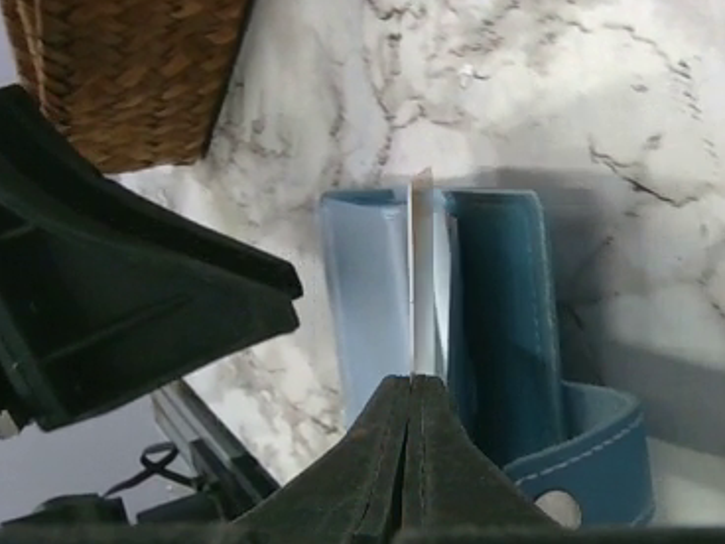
the point at (304,379) camera distance: 36.8 cm
further back: the point at (523,160) or the point at (192,513): The point at (192,513)
camera depth of the point at (560,259): 17.8 cm
